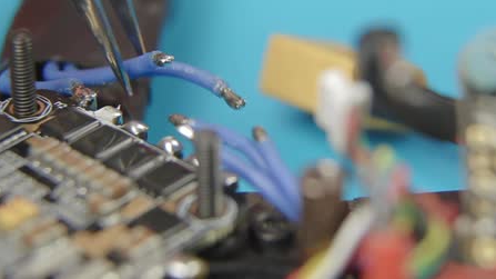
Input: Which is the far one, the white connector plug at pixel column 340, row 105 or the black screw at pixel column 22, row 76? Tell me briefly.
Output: The black screw is the more distant one.
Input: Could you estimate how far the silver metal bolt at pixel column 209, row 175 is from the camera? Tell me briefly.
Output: The silver metal bolt at pixel column 209, row 175 sits about 18.6 centimetres away.
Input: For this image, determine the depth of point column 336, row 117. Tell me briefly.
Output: I'd estimate 17.4 centimetres.
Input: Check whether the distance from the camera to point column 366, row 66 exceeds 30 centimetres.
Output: No
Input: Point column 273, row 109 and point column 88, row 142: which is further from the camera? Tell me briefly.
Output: Farther: point column 273, row 109
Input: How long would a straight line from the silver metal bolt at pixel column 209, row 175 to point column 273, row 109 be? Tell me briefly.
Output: About 10.1 centimetres, straight-line.
